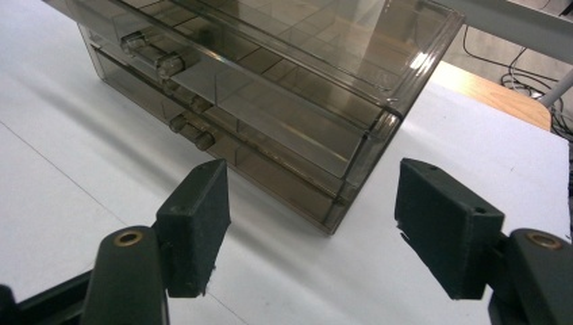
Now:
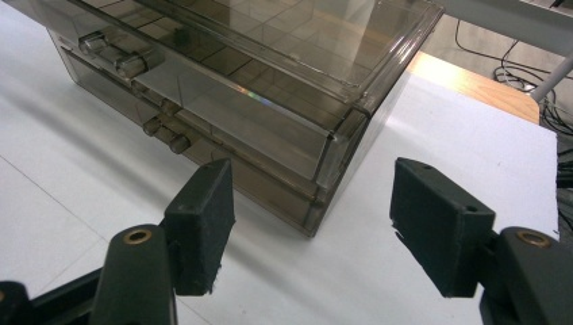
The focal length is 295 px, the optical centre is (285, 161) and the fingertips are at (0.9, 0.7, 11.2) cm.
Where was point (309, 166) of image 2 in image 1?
[338, 164]
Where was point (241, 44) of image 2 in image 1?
[275, 45]
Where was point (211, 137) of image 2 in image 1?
[236, 135]
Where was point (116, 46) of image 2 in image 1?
[155, 46]
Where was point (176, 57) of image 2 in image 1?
[215, 57]
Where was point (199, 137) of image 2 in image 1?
[223, 135]
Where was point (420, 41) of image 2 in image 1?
[445, 48]
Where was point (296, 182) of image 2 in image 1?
[320, 180]
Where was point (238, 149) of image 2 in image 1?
[263, 147]
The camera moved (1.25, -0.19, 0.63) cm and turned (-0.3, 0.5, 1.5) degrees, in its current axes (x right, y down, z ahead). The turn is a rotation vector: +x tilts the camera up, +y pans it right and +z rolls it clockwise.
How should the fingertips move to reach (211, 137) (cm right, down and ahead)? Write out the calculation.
In image 1: (236, 135)
Lens distortion: small
With the camera's turn undone = (236, 135) rotated by (0.3, -0.5, -1.5) degrees = (233, 135)
Parallax in x = 233 - 211 = 22 px
Pixels from centre = 233 - 285 = -52 px
Depth = (focal length * move right - pixels from centre * move ahead) / parallax = (295 * 1.25 - (-52) * 0.63) / 22 = (368.75 - (-32.76)) / 22 = 401.51 / 22 = 18.3 cm
Right of the camera = (x - centre x) * depth / focal length = (211 - 285) * 18.3 / 295 = -4.6 cm
Down from the camera = (y - centre y) * depth / focal length = (137 - 161) * 18.3 / 295 = -1.5 cm
Offset = (right, down, depth) - fingertips = (-4.6, -1.5, 18.3) - (0.9, 0.7, 11.2) = (-5.5, -2.2, 7.1) cm
Would the fingertips close on that exact spot? no
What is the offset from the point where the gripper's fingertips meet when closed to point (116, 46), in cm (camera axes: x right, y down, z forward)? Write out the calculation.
In image 1: (155, 46)
Lens distortion: small
With the camera's turn undone = (155, 46) rotated by (0.3, -0.5, -1.5) degrees = (149, 47)
Parallax in x = 149 - 116 = 33 px
Pixels from centre = 149 - 285 = -136 px
Depth = (focal length * move right - pixels from centre * move ahead) / parallax = (295 * 1.25 - (-136) * 0.63) / 33 = (368.75 - (-85.68)) / 33 = 454.43 / 33 = 13.8 cm
Right of the camera = (x - centre x) * depth / focal length = (116 - 285) * 13.8 / 295 = -7.9 cm
Down from the camera = (y - centre y) * depth / focal length = (46 - 161) * 13.8 / 295 = -5.4 cm
Offset = (right, down, depth) - fingertips = (-7.9, -5.4, 13.8) - (0.9, 0.7, 11.2) = (-8.8, -6.1, 2.6) cm
Would the fingertips close on that exact spot? no
